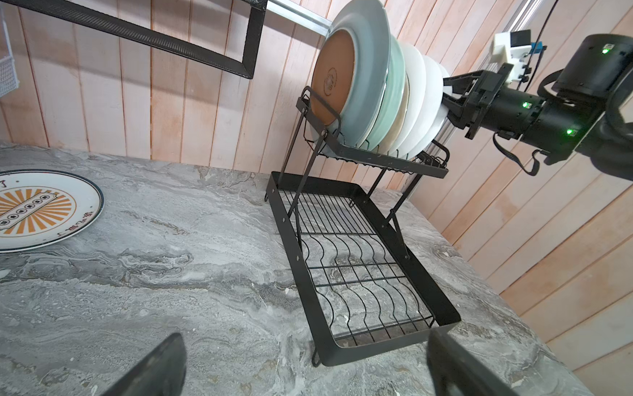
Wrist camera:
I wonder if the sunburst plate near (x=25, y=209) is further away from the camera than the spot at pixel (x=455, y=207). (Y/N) N
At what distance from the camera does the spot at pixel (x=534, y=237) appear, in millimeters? Looks like 698 mm.
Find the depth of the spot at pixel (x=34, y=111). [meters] Approximately 0.460 m.
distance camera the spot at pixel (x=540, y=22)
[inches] Its depth is about 28.6 in.
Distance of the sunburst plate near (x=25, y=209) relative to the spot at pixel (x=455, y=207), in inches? ~42.3 in
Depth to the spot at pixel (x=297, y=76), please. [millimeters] 634 mm, roughly.
